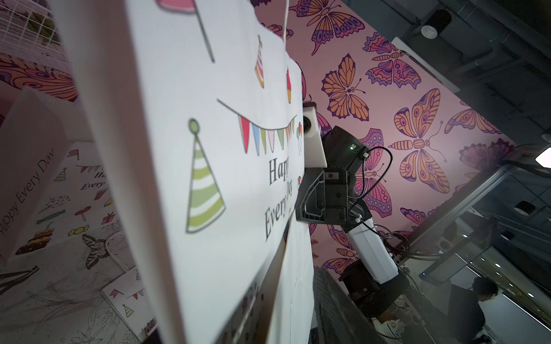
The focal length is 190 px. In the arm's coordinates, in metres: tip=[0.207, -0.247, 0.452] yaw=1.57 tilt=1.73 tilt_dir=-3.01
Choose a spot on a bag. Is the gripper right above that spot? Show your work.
Bag: pixel (209, 149)
Spot straight below the gripper: below the picture
Error right in the picture ≈ -0.052 m
Error up in the picture ≈ -0.028 m (measured in the arm's xy plane; from this camera angle, the point appears above the landing spot)
Picture right, in the arm's axes = (cos(yaw), sin(yaw)) = (cos(1.57), sin(1.57)) = (0.001, 1.000)
Picture up, in the arm's axes = (-sin(yaw), cos(yaw)) = (-1.000, 0.001)
Move = error right × picture right + error up × picture up = -0.052 × (0.001, 1.000) + (-0.028) × (-1.000, 0.001) = (0.028, -0.052) m
Target = tip + move = (0.207, -0.247) + (0.028, -0.052) = (0.235, -0.299) m
Length of the move = √(0.028² + (-0.052)²) = 0.059 m
Lined up (within 0.02 m)? 0.059 ≥ 0.02, so no
